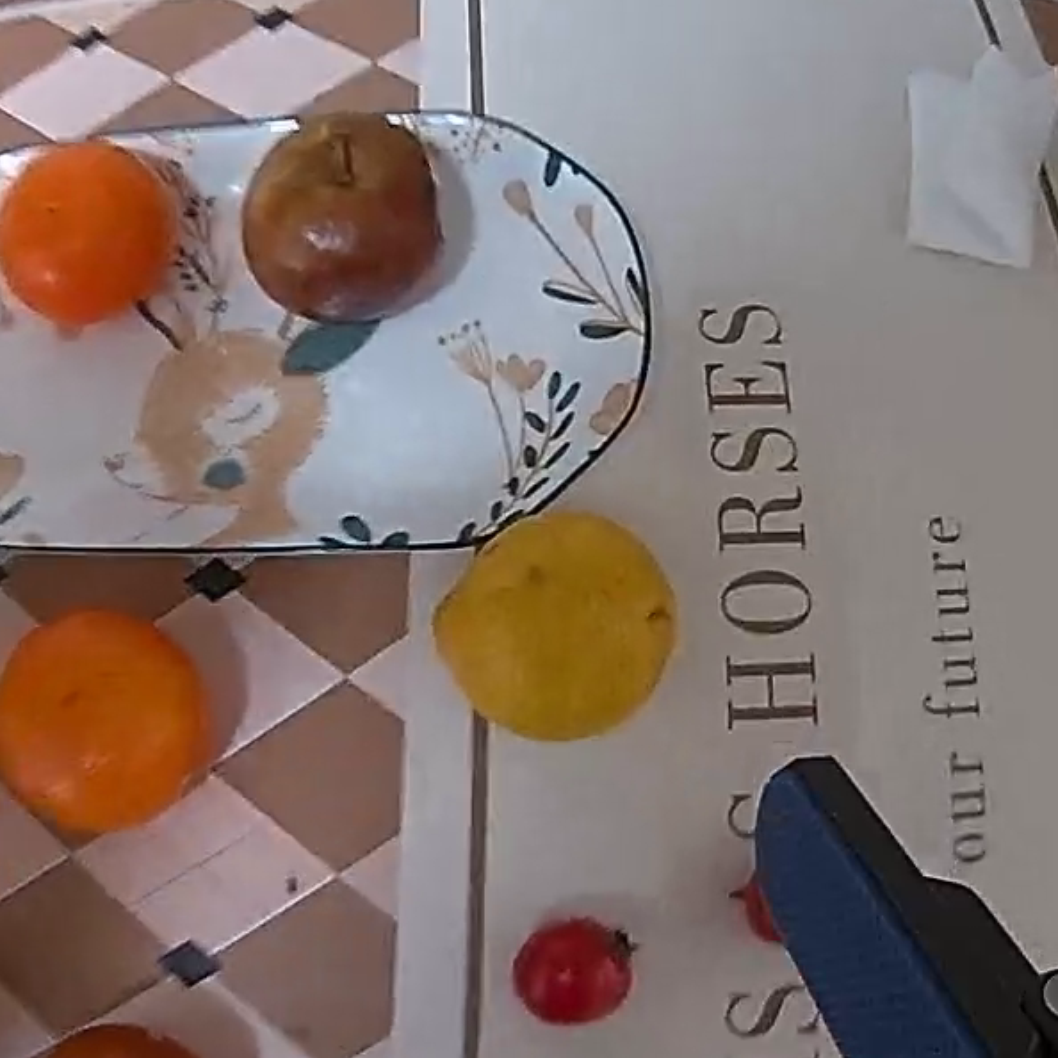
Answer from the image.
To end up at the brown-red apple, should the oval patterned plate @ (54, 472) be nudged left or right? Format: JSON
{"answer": "right"}
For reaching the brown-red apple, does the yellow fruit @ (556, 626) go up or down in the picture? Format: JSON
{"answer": "up"}
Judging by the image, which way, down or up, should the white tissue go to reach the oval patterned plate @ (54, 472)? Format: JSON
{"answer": "down"}
